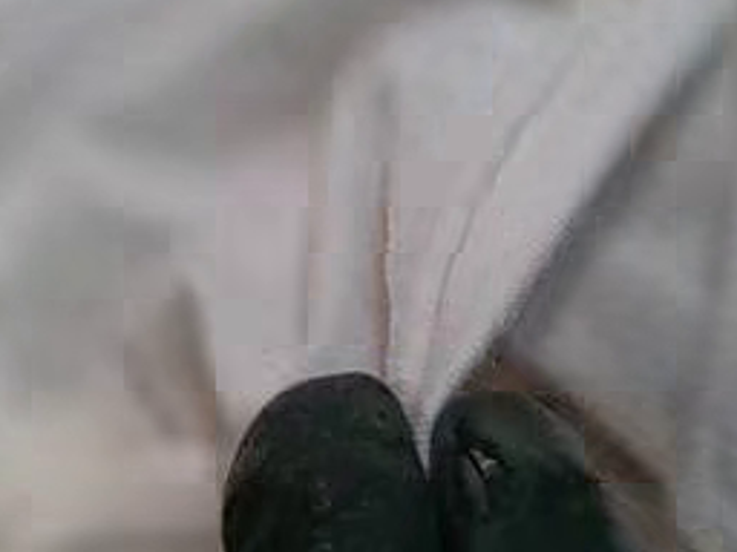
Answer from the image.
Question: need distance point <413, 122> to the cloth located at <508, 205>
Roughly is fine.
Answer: 2 centimetres

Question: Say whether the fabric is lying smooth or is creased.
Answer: creased

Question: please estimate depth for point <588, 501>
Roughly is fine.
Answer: 8 centimetres

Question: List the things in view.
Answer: pale cloth, two dark gripper fingers

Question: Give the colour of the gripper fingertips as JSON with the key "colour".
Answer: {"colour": "black"}

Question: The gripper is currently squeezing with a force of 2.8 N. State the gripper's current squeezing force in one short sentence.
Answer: The gripper is squeezing with a force of 2.8 N.

